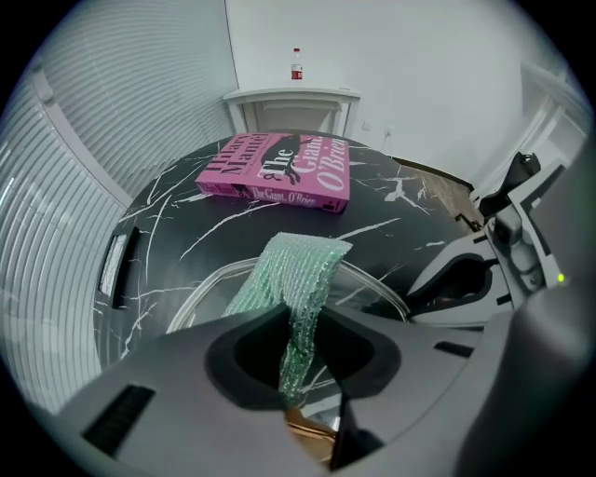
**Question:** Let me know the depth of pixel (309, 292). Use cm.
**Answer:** roughly 9.1 cm

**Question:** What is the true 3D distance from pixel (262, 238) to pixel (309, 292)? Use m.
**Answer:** roughly 0.112 m

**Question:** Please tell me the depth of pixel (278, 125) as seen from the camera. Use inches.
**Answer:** roughly 44.2 in

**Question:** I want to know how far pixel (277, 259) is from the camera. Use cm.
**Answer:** roughly 10.9 cm

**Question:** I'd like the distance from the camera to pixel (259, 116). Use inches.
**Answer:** roughly 41.1 in

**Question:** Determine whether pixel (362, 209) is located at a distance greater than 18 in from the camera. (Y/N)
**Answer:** N

